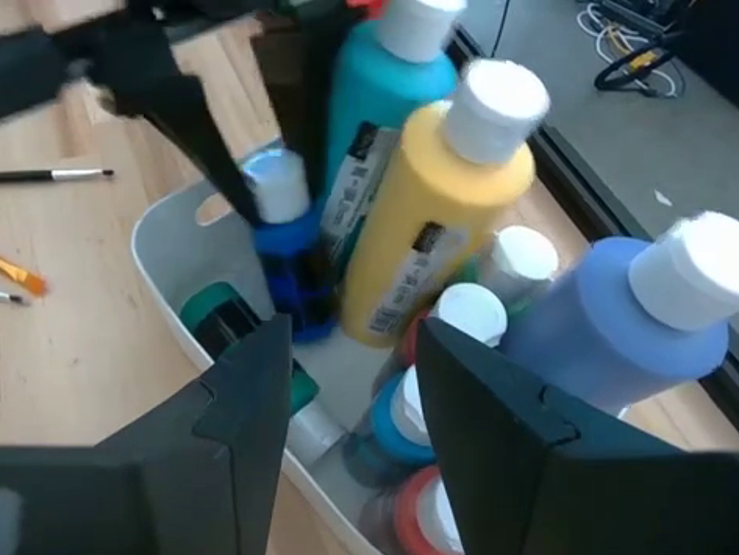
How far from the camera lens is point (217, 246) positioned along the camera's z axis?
0.27m

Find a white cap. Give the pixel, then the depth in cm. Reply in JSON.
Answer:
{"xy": [280, 186], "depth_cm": 21.6}

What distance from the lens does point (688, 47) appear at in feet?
6.96

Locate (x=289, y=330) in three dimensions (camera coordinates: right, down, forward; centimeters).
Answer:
(-1.6, 1.0, 9.7)

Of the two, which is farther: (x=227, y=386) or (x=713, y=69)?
(x=713, y=69)

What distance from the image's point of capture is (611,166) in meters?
1.76

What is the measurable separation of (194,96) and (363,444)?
0.15 meters

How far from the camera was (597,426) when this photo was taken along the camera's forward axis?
0.07m

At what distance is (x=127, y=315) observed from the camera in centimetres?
26.6

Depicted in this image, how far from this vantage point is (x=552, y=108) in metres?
1.87

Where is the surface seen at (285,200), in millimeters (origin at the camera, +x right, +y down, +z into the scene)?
(-37, -34, 220)

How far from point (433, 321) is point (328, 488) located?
0.17 meters

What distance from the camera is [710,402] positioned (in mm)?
322

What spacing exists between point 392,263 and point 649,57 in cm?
231.6

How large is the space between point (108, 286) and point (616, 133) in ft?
6.37

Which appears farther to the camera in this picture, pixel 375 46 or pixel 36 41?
pixel 375 46

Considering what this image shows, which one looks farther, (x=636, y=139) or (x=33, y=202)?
(x=636, y=139)

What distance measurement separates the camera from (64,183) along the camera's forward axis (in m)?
0.30
